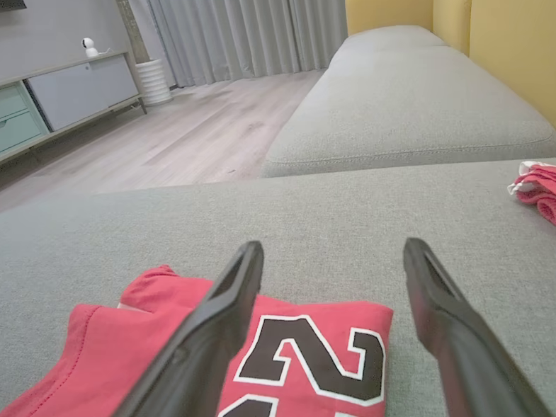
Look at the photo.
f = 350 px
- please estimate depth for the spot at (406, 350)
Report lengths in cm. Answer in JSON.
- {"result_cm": 20.1}
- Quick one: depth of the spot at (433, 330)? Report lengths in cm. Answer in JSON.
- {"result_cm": 7.7}
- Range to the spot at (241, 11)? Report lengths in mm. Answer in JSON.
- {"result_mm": 3565}
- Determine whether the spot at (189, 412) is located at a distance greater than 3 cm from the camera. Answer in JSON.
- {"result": true}
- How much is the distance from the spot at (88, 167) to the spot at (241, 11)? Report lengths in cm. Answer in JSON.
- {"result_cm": 236.1}
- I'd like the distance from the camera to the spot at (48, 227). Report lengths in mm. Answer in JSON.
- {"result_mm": 490}
